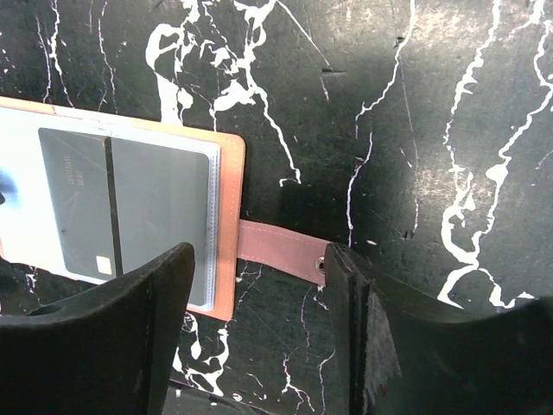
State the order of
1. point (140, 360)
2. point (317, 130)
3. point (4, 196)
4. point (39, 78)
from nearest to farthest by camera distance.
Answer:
point (140, 360) → point (317, 130) → point (39, 78) → point (4, 196)

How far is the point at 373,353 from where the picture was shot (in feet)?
0.26

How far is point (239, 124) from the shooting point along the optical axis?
15.1 centimetres

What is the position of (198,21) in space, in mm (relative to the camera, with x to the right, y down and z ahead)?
(-33, -78, 139)

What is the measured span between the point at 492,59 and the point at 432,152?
0.04 m

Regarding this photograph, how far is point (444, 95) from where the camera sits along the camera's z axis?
12.7cm

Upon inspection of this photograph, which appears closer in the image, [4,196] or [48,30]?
[48,30]

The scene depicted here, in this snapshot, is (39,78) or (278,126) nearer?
(278,126)

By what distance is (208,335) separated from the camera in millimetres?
205

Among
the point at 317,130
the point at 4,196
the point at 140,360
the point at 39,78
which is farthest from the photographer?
the point at 4,196

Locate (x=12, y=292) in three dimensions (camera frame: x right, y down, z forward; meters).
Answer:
(-0.188, 0.058, 0.239)

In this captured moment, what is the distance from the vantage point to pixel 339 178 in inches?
5.87

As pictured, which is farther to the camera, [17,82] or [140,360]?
[17,82]

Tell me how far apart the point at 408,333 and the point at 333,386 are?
0.515ft

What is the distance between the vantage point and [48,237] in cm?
20.7

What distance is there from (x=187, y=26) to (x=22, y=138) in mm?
117

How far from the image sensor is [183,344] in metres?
0.21

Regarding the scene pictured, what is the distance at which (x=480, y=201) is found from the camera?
13.8 cm

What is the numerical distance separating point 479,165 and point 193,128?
123 mm

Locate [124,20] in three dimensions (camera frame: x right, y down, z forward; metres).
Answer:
(-0.066, -0.083, 0.147)

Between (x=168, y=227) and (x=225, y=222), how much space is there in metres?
0.03

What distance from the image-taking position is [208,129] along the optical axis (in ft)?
0.51

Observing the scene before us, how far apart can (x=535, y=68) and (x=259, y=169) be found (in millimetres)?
110
